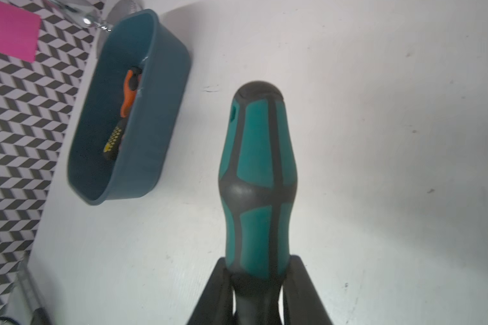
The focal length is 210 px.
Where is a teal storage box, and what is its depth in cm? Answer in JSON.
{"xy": [140, 44], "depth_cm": 36.4}
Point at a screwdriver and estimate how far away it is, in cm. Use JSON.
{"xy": [258, 165], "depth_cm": 6.5}
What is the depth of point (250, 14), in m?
0.266
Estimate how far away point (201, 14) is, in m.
0.324
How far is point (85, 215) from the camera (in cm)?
39.5
